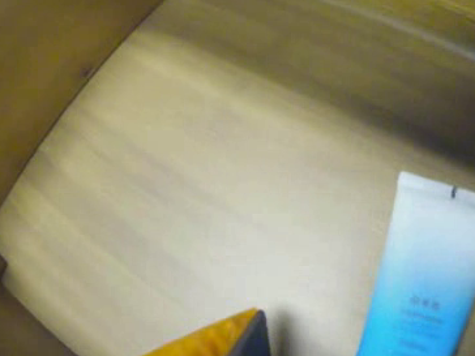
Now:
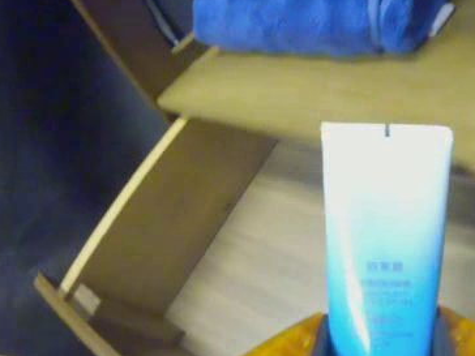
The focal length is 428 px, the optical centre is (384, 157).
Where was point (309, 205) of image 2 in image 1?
[203, 83]
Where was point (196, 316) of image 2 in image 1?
[22, 240]
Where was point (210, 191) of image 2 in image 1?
[61, 52]
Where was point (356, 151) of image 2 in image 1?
moved
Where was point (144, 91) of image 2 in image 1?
out of view
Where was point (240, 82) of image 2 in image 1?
out of view
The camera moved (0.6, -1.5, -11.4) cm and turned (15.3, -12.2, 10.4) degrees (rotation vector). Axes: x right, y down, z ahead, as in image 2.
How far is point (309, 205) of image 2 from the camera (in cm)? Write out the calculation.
In image 1: (203, 83)
Lens distortion: too large to triangulate
Estimated depth ≈ 33.7 cm
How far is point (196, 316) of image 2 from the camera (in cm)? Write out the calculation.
In image 1: (22, 240)
Lens distortion: too large to triangulate
Estimated depth ≈ 29.2 cm
